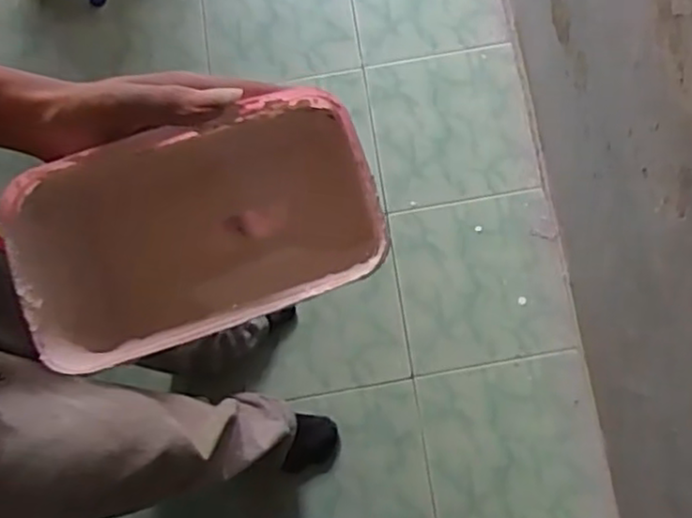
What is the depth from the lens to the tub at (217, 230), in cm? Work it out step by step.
Edges: (15, 289), (370, 169)
Actual size parallel to the image plane ≈ 21.5 cm
Size in the image = √((370 - 15)² + (289 - 169)²) = 375 px
Focal length ≈ 680 px
Distance from the camera = focal length × actual size / size in the image = 680 × 21.5 / 375 = 39.0 cm
